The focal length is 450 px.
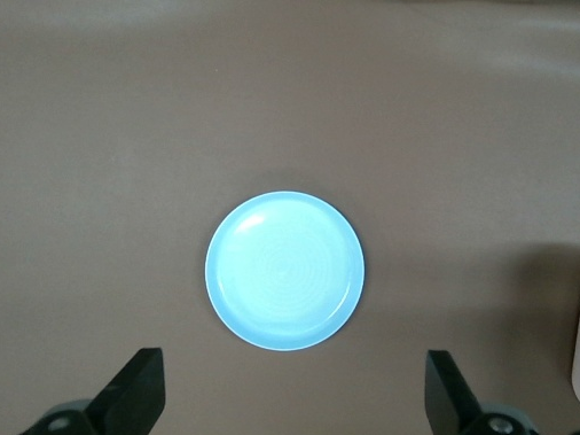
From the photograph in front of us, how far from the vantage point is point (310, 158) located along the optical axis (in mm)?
544

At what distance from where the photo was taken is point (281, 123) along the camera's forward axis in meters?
0.546

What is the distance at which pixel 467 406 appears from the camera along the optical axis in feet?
0.375

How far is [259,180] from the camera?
54.6 cm

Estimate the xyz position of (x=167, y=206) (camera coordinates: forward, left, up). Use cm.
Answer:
(54.9, 14.7, 1.4)

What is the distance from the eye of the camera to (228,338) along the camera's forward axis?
54.2 cm

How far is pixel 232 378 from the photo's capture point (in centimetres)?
54.1

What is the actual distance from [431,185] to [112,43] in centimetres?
43.0

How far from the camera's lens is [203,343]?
54.3 centimetres

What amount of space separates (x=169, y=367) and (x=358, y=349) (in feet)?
0.746

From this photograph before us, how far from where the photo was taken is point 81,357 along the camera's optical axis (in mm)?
548

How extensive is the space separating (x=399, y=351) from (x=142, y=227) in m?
0.345

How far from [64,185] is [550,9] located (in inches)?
25.48

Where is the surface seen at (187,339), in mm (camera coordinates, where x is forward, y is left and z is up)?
(544, 122, -145)

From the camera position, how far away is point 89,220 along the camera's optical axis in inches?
21.73

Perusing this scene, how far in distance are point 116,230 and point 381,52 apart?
0.391 metres

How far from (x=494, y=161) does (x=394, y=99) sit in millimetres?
147

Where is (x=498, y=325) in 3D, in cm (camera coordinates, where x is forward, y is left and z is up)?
(53.1, -25.6, -13.3)
